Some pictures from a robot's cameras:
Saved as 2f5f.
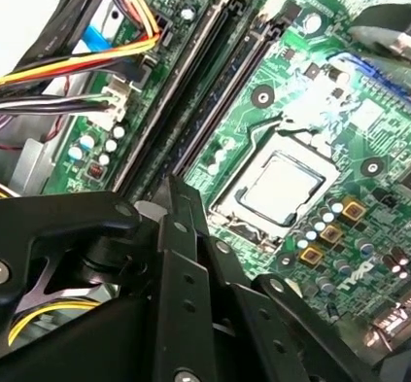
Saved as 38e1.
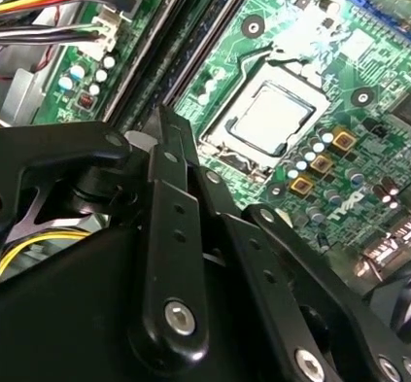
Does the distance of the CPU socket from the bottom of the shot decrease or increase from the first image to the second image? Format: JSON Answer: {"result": "increase"}
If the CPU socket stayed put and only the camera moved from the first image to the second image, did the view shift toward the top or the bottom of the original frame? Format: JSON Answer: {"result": "the bottom"}
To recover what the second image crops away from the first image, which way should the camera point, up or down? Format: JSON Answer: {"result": "up"}
